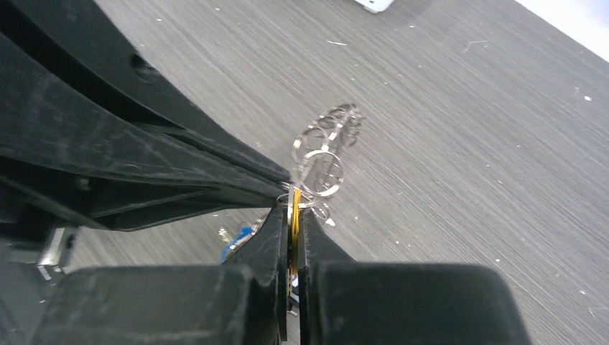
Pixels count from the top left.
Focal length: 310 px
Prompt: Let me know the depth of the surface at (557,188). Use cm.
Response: Maybe 35.1 centimetres.

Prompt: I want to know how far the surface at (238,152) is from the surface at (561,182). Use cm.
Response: Around 40.0 centimetres.

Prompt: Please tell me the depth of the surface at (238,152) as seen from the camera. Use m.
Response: Close to 0.125 metres.

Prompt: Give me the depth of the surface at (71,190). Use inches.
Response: About 4.0 inches.

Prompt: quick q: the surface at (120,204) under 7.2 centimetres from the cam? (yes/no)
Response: no

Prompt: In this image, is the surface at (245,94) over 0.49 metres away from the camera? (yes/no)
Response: no

